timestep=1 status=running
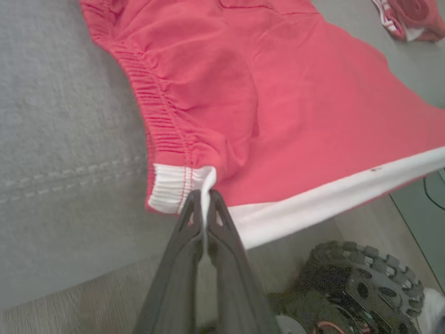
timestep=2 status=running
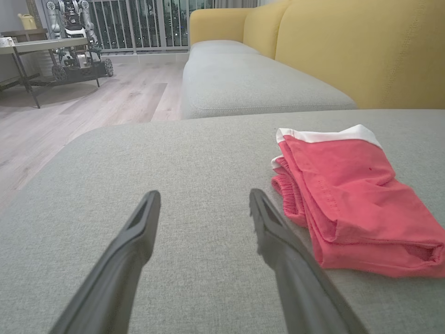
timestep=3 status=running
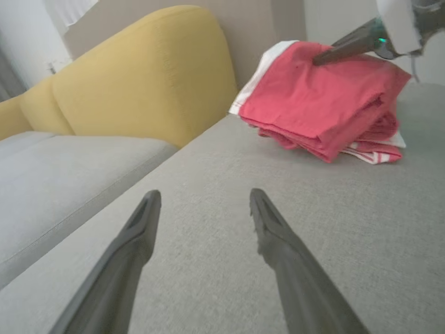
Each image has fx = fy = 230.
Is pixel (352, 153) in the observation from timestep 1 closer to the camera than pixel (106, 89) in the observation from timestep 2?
yes
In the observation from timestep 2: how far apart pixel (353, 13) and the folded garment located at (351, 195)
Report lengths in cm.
approximately 88.4 cm
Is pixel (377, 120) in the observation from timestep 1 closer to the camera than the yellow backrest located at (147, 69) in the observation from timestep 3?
yes
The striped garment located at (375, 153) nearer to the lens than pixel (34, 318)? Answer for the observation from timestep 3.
no
